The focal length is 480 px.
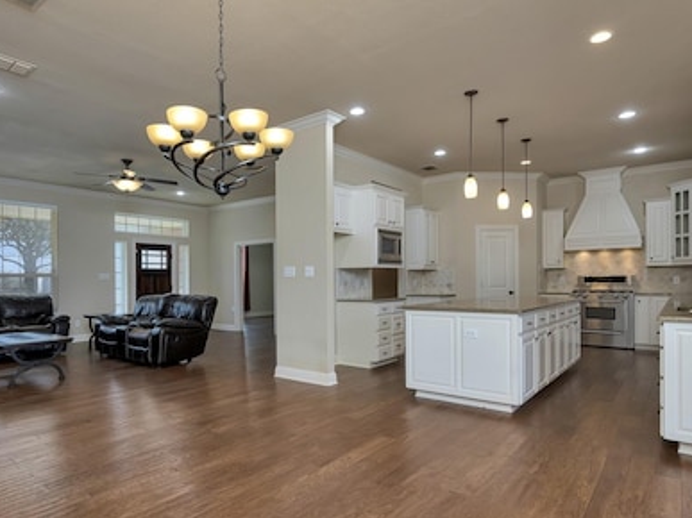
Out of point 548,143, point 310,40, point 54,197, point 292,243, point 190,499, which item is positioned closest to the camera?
point 190,499

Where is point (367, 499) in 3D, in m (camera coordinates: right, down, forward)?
(0.10, 1.25, 2.44)

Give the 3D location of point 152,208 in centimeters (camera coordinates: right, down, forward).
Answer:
(-411, -106, 981)

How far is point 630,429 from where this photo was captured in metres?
3.72

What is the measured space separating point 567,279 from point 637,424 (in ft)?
16.9

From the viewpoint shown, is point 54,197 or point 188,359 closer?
point 188,359

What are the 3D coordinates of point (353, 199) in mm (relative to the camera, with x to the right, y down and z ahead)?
(58, -793, 6535)

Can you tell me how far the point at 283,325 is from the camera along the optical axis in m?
5.53

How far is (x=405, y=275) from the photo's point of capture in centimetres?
806

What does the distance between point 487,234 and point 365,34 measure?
17.8 ft

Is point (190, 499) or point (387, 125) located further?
point (387, 125)

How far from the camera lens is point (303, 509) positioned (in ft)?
7.58

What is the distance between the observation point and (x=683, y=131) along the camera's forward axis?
623 cm

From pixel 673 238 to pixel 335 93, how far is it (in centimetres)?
583

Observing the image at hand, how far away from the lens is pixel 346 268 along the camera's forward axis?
22.1 feet

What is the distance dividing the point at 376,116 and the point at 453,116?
2.78ft

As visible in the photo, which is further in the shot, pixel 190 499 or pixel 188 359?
pixel 188 359

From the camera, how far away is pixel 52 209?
27.2 ft

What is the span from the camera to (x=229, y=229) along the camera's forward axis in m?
10.7

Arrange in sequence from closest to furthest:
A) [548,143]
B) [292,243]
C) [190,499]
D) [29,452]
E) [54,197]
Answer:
1. [190,499]
2. [29,452]
3. [292,243]
4. [548,143]
5. [54,197]

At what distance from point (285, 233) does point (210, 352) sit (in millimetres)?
2957

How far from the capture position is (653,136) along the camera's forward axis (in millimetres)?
6447

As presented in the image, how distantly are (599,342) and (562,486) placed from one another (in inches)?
237
